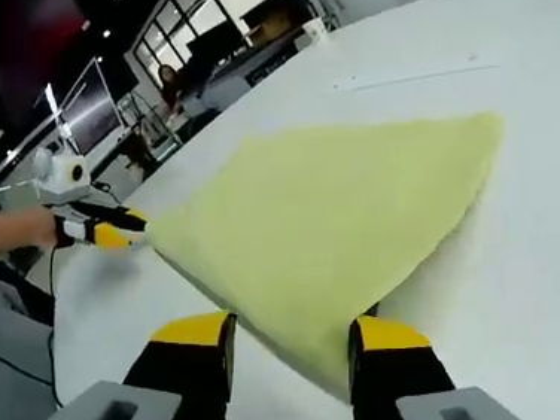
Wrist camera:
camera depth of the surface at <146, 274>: 345 mm
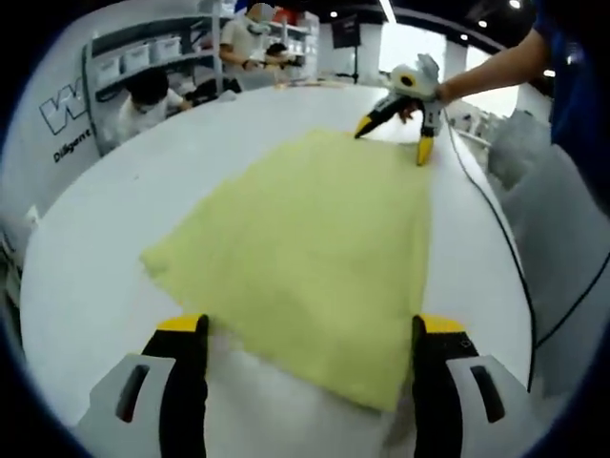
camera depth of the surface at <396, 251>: 158 mm
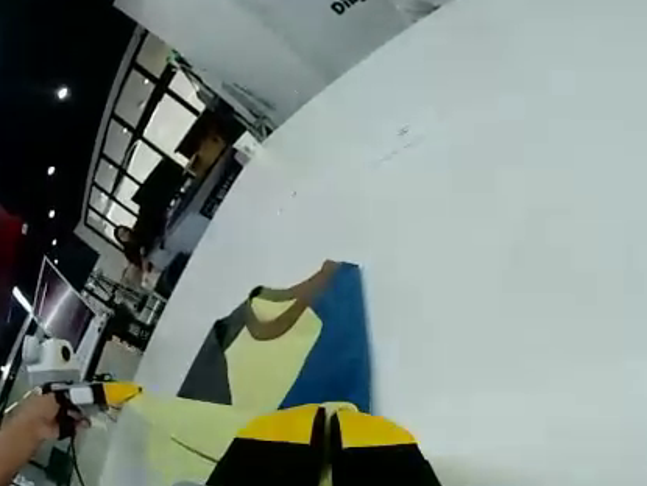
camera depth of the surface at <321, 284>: 249 mm
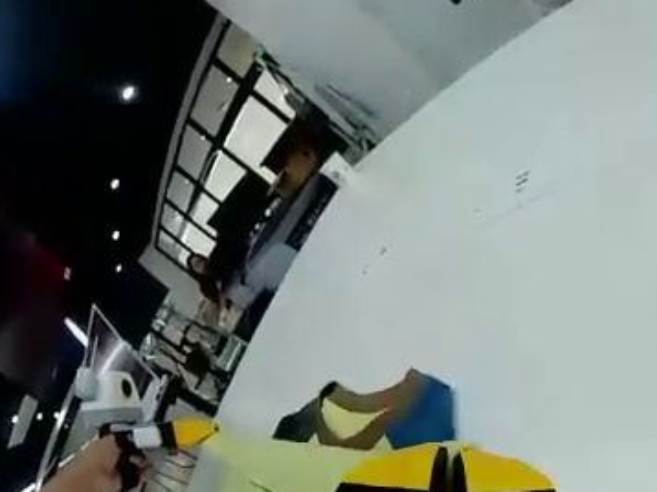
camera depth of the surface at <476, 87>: 512 mm
